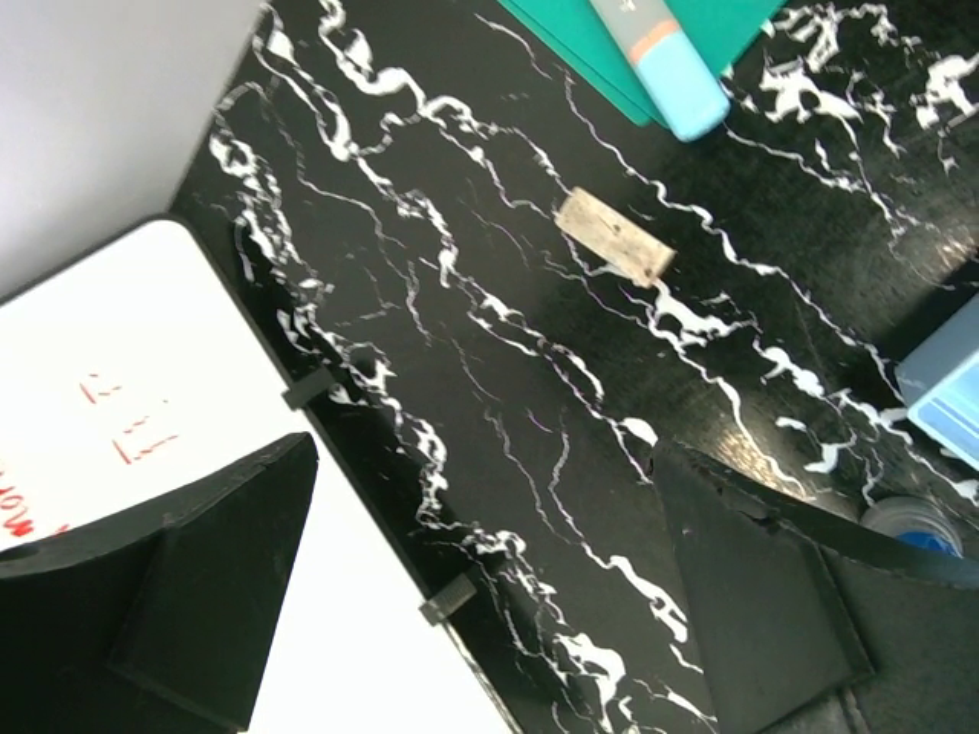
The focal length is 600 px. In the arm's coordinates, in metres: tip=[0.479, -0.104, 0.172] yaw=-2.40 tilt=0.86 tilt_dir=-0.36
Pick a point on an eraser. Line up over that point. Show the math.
Eraser: pixel (615, 234)
Spot straight below the gripper: (637, 378)
Gap right in the image: about -0.009 m
Gap up in the image: about 0.068 m
Image right, in the arm's axes = (cos(yaw), sin(yaw)) = (cos(-2.40), sin(-2.40)) = (-0.737, -0.675)
Image up, in the arm's axes = (-sin(yaw), cos(yaw)) = (0.675, -0.737)
Move = gap right * image right + gap up * image up = -0.009 * (-0.737, -0.675) + 0.068 * (0.675, -0.737) = (0.053, -0.044) m
Target = tip + move = (0.479, -0.104) + (0.053, -0.044) = (0.532, -0.148) m
Length of the move = sqrt(0.053^2 + (-0.044)^2) = 0.069 m
Already lined up (within 0.02 m)? 0.069 >= 0.02, so no
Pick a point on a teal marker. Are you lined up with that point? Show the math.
Teal marker: pixel (664, 54)
Spot straight below the gripper: (637, 378)
Gap right in the image: about 0.012 m
Gap up in the image: about 0.139 m
Image right, in the arm's axes = (cos(yaw), sin(yaw)) = (cos(-2.40), sin(-2.40)) = (-0.737, -0.675)
Image up, in the arm's axes = (-sin(yaw), cos(yaw)) = (0.675, -0.737)
Move = gap right * image right + gap up * image up = 0.012 * (-0.737, -0.675) + 0.139 * (0.675, -0.737) = (0.085, -0.111) m
Target = tip + move = (0.479, -0.104) + (0.085, -0.111) = (0.564, -0.215) m
Length of the move = sqrt(0.085^2 + (-0.111)^2) = 0.140 m
Lined up (within 0.02 m)? 0.140 >= 0.02, so no
